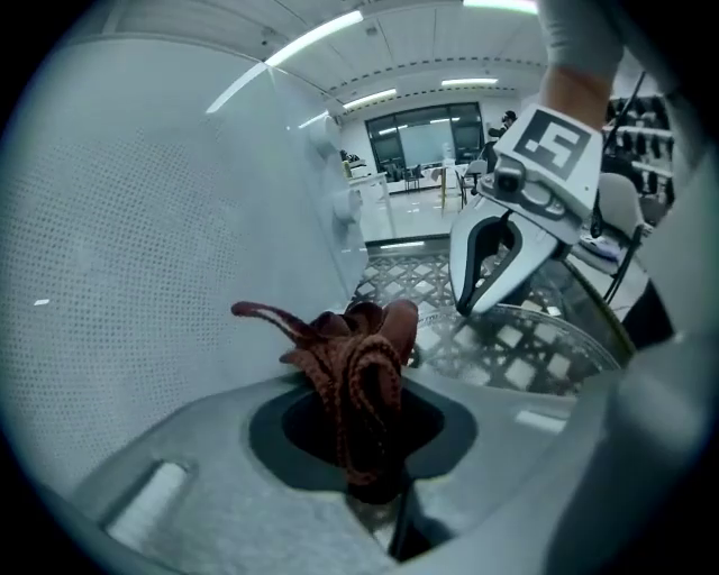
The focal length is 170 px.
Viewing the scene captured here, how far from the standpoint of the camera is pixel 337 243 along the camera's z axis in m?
0.178

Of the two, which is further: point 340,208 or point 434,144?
point 434,144

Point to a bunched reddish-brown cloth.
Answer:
(354,365)

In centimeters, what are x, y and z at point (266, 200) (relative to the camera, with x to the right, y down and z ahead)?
(-6.1, -5.4, 9.7)

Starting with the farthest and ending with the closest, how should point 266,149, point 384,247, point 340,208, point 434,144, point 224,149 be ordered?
point 434,144 → point 384,247 → point 340,208 → point 266,149 → point 224,149

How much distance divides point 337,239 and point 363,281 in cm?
11.5

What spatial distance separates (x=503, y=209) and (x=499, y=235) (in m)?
0.027

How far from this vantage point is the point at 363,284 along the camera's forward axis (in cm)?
27.3

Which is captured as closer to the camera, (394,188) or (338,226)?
(338,226)

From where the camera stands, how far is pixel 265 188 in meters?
0.095

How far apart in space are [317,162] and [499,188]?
173mm

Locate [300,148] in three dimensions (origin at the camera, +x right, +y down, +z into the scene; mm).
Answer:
(-51, -117, 119)

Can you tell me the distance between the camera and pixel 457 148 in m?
3.679

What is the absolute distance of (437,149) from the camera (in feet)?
12.715

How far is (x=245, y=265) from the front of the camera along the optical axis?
0.281 feet

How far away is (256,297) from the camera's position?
3.59 inches

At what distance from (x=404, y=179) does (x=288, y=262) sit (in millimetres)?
5725

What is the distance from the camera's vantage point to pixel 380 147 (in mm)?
4337
